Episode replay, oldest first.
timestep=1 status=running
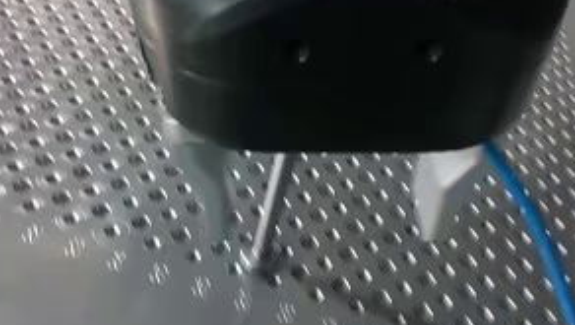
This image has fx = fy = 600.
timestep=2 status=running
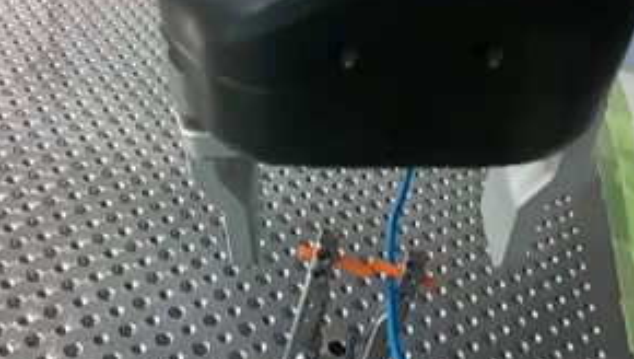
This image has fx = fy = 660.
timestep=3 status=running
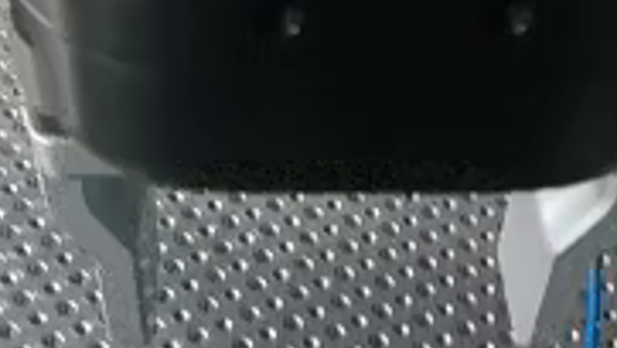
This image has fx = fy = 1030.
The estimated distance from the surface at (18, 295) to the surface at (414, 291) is 18.6 cm.
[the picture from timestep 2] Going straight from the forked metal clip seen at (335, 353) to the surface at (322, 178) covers 28.3 cm.
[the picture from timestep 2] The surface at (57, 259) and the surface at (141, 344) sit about 7.8 cm from each other.
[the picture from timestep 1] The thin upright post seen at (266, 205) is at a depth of 25.3 cm.
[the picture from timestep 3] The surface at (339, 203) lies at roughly 54.4 cm from the camera.
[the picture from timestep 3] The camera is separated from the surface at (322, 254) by 51.0 cm.
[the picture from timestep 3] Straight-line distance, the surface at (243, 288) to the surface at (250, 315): 1.5 cm.
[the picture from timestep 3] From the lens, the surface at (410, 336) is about 47.5 cm away.
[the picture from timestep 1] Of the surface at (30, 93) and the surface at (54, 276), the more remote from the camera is the surface at (30, 93).
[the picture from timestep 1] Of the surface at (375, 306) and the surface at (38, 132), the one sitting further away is the surface at (38, 132).
